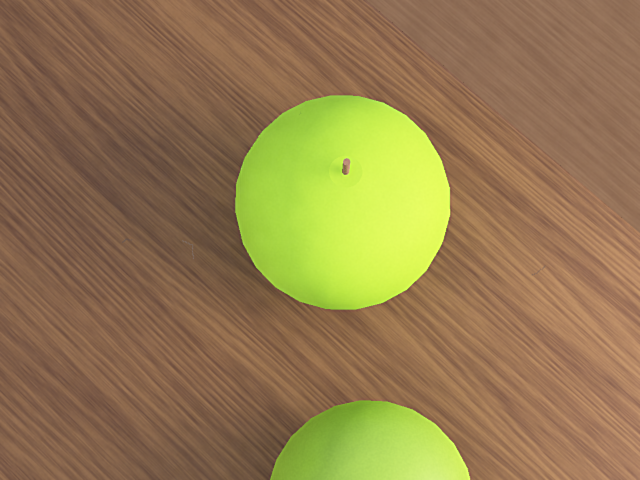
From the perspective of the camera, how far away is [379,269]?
0.39 meters

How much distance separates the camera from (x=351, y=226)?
0.38m

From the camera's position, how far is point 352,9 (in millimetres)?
476

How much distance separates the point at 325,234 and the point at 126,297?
103mm

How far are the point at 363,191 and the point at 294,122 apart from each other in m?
0.04

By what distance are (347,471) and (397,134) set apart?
11.6cm

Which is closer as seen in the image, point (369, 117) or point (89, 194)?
point (369, 117)

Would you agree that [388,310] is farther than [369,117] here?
Yes

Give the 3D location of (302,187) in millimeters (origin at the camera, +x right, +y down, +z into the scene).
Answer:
(-6, -18, 381)

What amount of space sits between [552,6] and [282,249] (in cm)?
83.2

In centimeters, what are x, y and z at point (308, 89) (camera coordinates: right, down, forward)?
(-0.5, -6.2, 46.6)

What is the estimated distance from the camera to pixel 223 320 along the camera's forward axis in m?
0.44

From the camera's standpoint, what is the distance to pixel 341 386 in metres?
0.43

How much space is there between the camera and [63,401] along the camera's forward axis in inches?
16.99

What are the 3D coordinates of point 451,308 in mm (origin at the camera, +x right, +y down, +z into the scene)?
(52, 27, 443)

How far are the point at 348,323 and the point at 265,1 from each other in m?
0.14

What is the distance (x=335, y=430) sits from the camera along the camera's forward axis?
374mm

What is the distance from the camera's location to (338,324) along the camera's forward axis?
1.446 ft

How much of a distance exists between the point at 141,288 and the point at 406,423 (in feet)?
0.41

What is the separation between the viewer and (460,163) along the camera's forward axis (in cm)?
45.8

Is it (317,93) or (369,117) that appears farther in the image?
(317,93)
